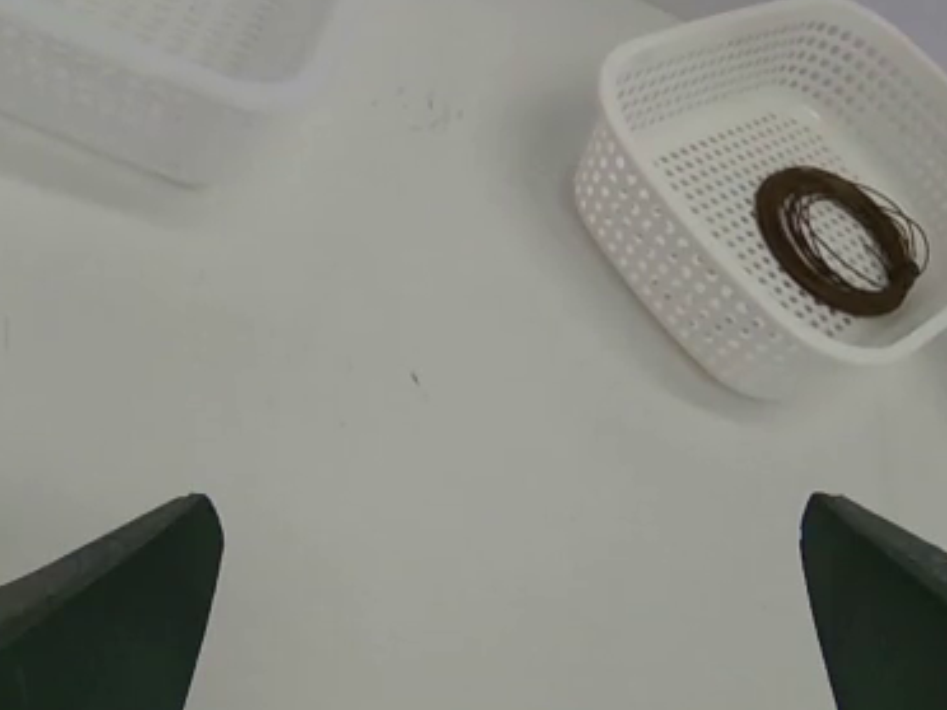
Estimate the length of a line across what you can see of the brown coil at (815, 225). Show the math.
Actual span: about 13.0 cm
Opposite edges: (759, 189), (911, 286)
Span in the image = sqrt((911 - 759)^2 + (286 - 189)^2) = 180 px
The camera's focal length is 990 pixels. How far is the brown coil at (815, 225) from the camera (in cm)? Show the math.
Depth = focal length * actual span / span in the image = 990 * 13.0 / 180 = 71.5 cm
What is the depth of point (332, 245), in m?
0.523
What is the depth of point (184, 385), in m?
0.447
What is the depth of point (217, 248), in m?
0.493
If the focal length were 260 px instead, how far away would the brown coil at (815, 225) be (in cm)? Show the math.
Depth = focal length * actual span / span in the image = 260 * 13.0 / 180 = 18.8 cm
